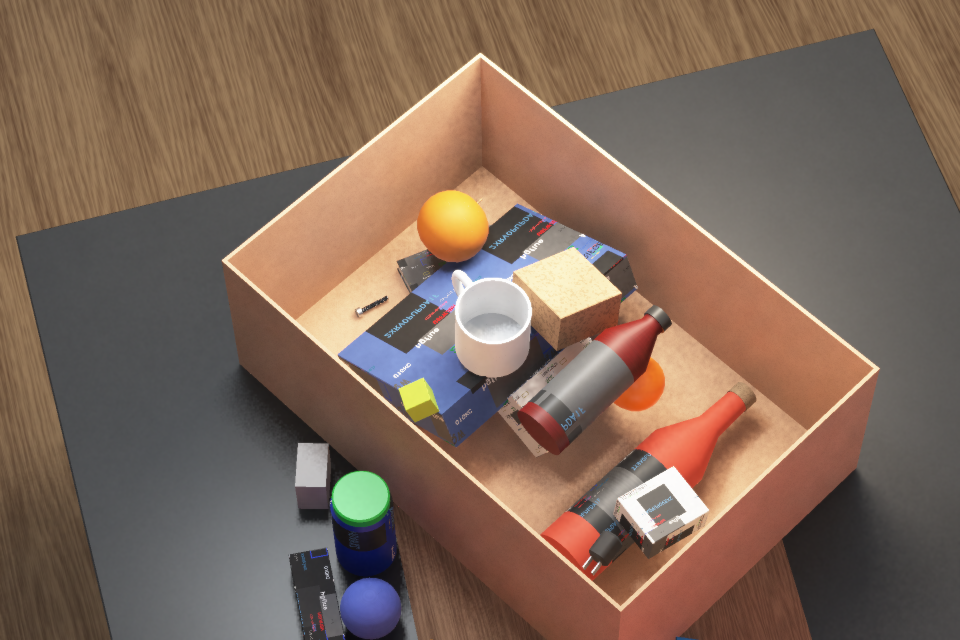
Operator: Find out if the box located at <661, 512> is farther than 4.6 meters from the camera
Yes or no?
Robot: no
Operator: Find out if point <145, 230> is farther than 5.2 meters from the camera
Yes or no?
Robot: no
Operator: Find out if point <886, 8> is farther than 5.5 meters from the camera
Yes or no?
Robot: no
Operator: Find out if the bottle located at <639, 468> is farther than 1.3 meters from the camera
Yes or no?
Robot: yes
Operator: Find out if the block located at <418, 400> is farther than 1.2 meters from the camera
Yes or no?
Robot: yes
